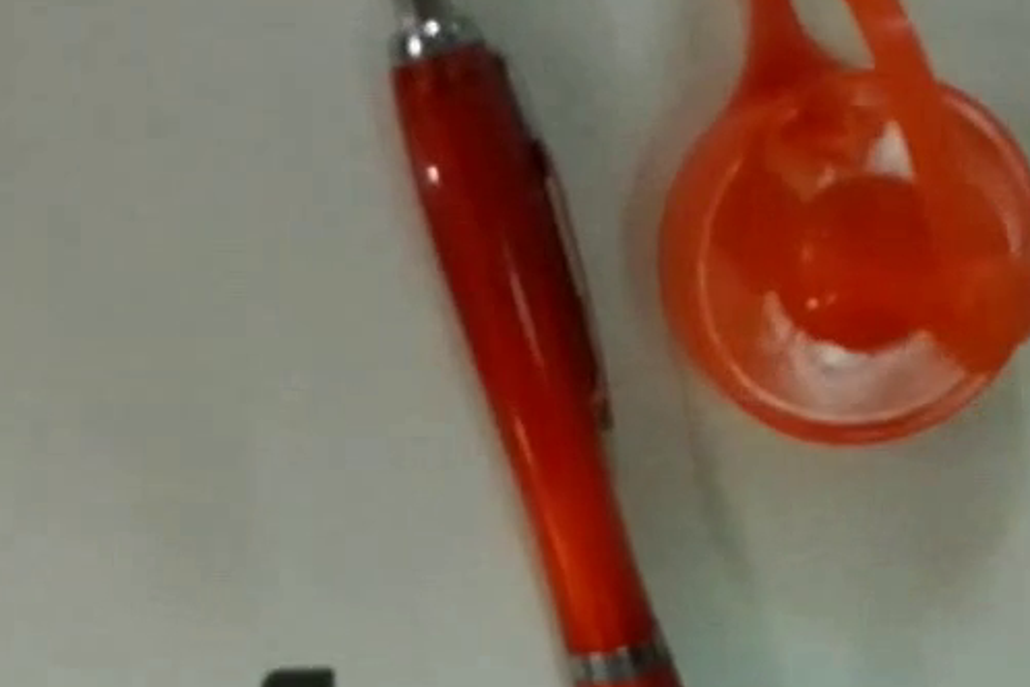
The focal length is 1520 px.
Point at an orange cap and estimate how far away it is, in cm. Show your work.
Pixel: (853, 276)
Opposite edges: (667, 316), (963, 94)
Size in the image = sqrt((963 - 667)**2 + (316 - 94)**2) = 370 px
Physical size ~ 3.8 cm
Distance = focal length * physical size / size in the image = 1520 * 3.8 / 370 = 15.6 cm
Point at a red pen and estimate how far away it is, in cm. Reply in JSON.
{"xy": [561, 450], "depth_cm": 17.3}
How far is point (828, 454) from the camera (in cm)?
18.5
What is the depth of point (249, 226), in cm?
17.1
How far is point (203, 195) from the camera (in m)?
0.169
